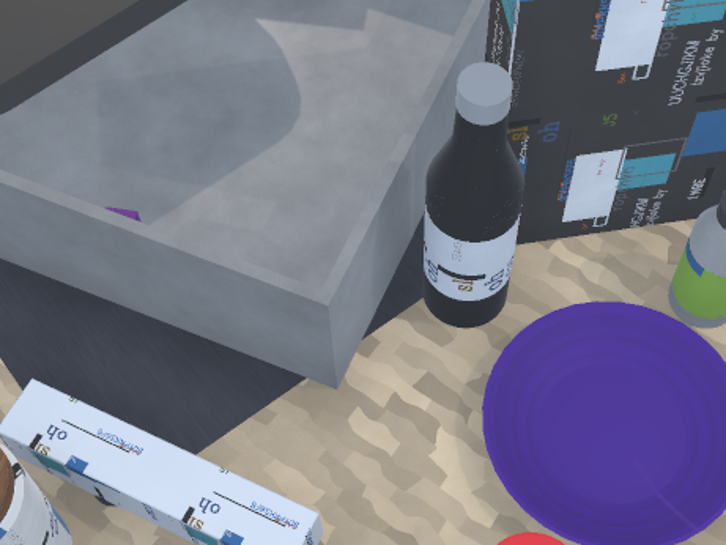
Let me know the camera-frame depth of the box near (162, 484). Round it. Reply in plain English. From the lens, the box near (162, 484) is about 0.73m away.
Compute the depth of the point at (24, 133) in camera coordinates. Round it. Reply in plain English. Along the camera's viewing axis, the point at (24, 133) is 0.91m out.
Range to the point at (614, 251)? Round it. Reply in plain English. The point at (614, 251) has a depth from the camera of 0.85m.
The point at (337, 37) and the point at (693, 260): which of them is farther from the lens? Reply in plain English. In this photo, of the point at (337, 37) and the point at (693, 260), the more distant one is the point at (337, 37).
